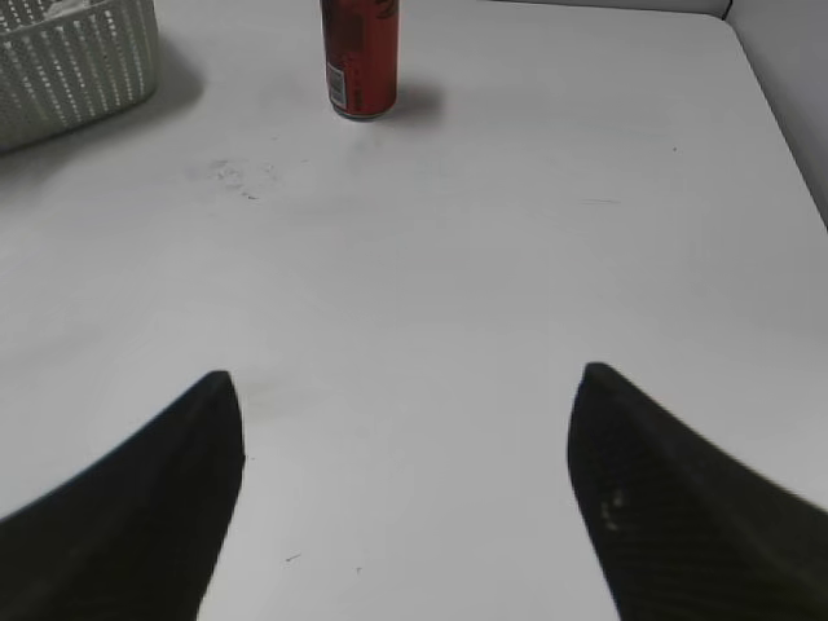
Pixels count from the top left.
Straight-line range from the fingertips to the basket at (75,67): 17.3 inches.
